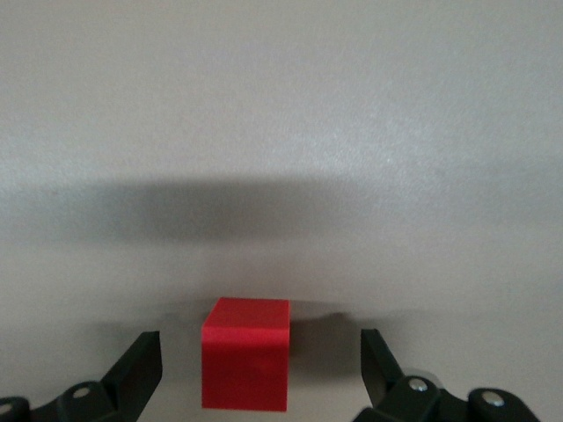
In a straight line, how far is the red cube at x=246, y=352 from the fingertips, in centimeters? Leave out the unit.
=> 3.5
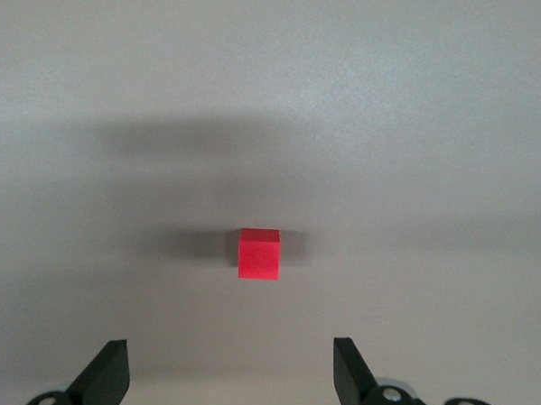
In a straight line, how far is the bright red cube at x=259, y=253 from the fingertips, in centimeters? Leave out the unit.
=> 13.6
